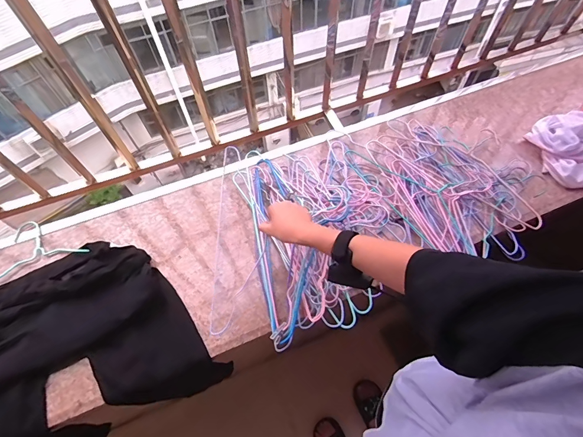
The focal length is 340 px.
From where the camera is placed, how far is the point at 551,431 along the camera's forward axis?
218 millimetres

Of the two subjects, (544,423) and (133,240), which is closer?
(544,423)

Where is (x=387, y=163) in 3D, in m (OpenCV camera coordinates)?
(0.238, -0.136, 0.846)

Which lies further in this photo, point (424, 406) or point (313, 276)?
point (313, 276)

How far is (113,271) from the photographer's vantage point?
28.68 inches

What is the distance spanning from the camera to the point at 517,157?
87.1 cm

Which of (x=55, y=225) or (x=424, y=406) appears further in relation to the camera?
(x=55, y=225)

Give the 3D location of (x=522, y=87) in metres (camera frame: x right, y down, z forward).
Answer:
(0.686, -0.388, 0.997)

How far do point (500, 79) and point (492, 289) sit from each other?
963 millimetres

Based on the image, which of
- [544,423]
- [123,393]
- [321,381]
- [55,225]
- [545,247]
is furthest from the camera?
[321,381]

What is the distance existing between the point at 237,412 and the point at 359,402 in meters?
0.464

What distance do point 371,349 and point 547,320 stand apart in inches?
46.24

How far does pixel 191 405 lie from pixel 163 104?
1113 millimetres

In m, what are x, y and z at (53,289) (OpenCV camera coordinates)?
(-0.489, 0.145, 0.722)

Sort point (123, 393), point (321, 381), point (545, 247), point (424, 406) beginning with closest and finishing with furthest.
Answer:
point (424, 406)
point (123, 393)
point (545, 247)
point (321, 381)

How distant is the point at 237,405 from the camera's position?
4.320 ft

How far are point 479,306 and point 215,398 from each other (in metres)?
1.286

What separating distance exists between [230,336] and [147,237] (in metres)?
0.309

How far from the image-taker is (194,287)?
0.747 metres

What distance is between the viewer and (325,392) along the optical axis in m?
1.301

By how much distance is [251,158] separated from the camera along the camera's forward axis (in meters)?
0.871

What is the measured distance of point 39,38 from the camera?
1.876ft

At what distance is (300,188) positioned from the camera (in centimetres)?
81.1
